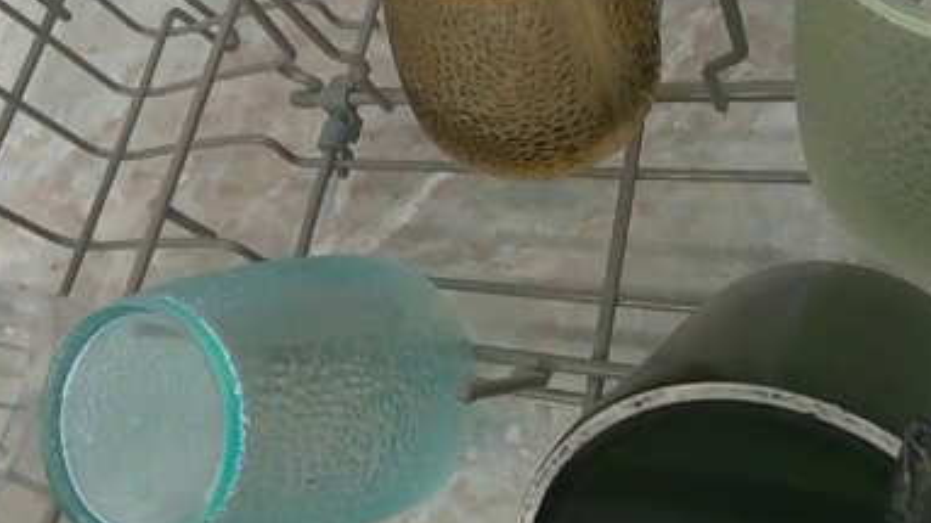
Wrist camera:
**Question:** If you spun the picture half a turn, which of the amber cup seen at <521, 10> or the light blue cup seen at <249, 407> would sit lower in the frame?
(A) the light blue cup
(B) the amber cup
**Answer:** B

**Question:** If a scanner read the photo column by column starting from the right, which would it reach first: the light blue cup seen at <249, 407> or the amber cup seen at <521, 10>?
(A) the light blue cup
(B) the amber cup
**Answer:** B

**Question:** Turn the picture upside down. Is the light blue cup seen at <249, 407> now to the left or right of the amber cup seen at <521, 10>?
(A) right
(B) left
**Answer:** A

**Question:** Moving your eyes upward from the bottom of the picture, which do you hit first: the light blue cup seen at <249, 407> or the amber cup seen at <521, 10>?
(A) the light blue cup
(B) the amber cup
**Answer:** A

